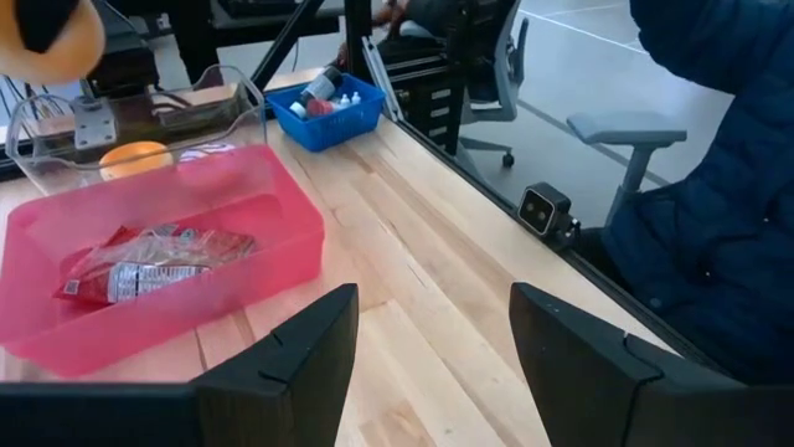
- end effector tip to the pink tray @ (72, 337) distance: 12.5 inches.
